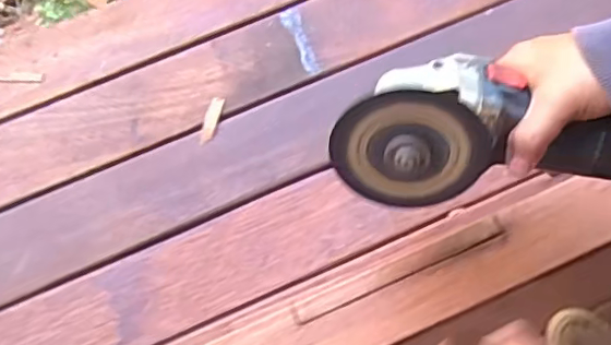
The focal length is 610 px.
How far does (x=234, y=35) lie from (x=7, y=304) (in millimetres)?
352

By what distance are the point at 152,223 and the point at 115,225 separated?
3.7 centimetres

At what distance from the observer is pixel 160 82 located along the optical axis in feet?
2.13

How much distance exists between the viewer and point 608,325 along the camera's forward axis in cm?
92.5

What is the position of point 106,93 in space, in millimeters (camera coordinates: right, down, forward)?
(-213, -84, 654)

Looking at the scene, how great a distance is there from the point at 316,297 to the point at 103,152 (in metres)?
0.27

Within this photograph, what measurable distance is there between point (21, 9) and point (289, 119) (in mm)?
1916

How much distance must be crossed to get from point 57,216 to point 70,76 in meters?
0.15

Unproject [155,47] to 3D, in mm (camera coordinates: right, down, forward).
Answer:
(-164, -137, 669)

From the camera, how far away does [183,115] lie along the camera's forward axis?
0.64 meters

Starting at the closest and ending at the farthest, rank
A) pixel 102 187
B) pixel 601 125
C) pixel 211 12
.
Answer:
pixel 601 125, pixel 102 187, pixel 211 12

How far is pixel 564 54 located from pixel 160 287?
399mm

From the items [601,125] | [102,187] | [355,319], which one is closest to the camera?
[601,125]

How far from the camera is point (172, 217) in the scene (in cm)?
59.9

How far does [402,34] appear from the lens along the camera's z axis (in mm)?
652

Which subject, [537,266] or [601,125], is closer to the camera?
[601,125]

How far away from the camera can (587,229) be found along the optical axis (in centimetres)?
54.5

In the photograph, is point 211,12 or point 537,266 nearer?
point 537,266

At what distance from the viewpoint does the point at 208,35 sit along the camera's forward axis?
671mm

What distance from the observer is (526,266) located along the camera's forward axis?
541 millimetres

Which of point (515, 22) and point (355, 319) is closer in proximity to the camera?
point (355, 319)

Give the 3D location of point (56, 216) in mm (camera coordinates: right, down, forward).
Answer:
(-247, 44, 607)

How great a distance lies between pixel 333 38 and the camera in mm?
656
